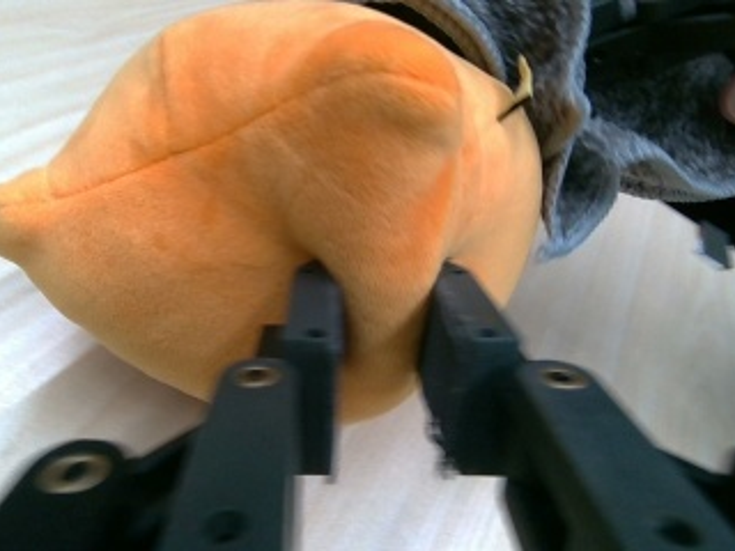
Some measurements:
Seen from the camera, which is farther off, the spot at pixel (729,340) or the spot at pixel (393,235)?

spot at pixel (729,340)

Of the two, the spot at pixel (164,242) and the spot at pixel (511,83), which one is farther back?

spot at pixel (511,83)

what is distance between the spot at pixel (329,382) and the spot at pixel (729,340)
(Unit: inches) Digits only.

12.0

Give me the depth of the spot at pixel (304,402). (Unit: inches) Digits only.

3.0

